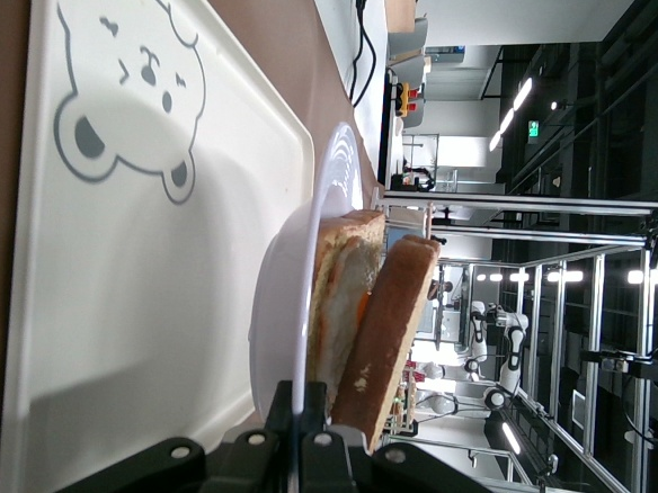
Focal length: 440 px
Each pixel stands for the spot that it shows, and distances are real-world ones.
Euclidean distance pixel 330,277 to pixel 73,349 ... 0.11 metres
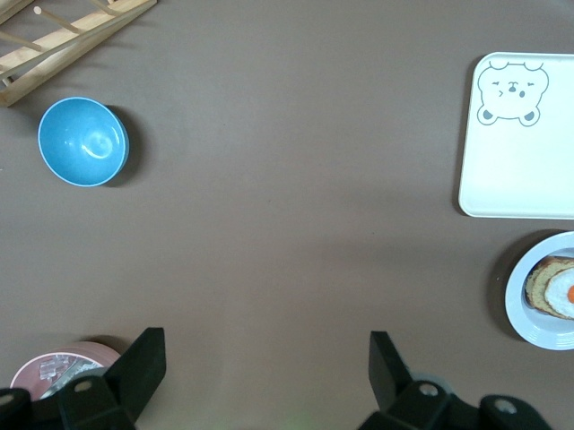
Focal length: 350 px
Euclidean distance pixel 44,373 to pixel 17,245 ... 0.23 metres
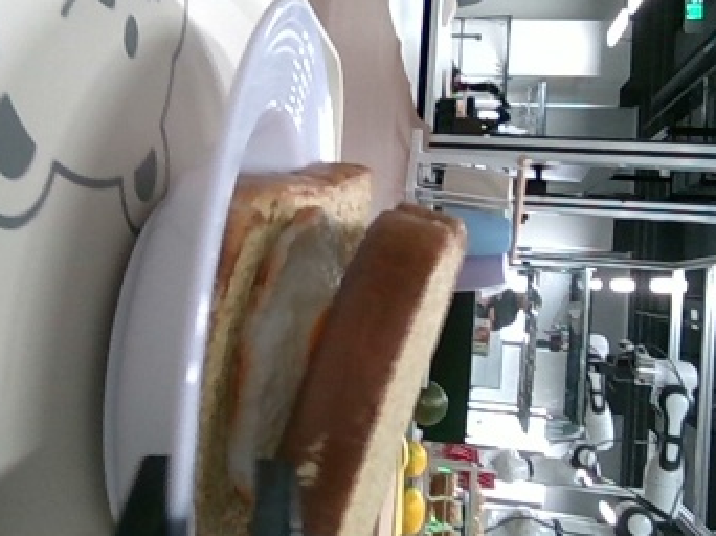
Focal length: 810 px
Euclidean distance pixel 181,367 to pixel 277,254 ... 0.06 metres
